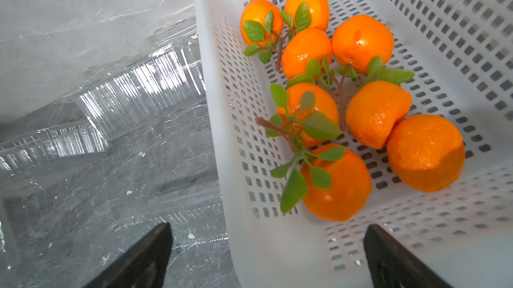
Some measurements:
How much do the fingers need to go left or right to get in line with the orange located at (424, 147)?
[a] right: 4.5 inches
[b] left: 4.5 inches

a

Fingertips: closer than 20 inches to the white basket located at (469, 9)?
[a] Yes
[b] No

a

How far does the hand need to go straight ahead to be even with the orange located at (424, 147)?
[a] 2.5 inches
[b] 0.9 inches
[c] 1.8 inches
[d] 1.3 inches

a

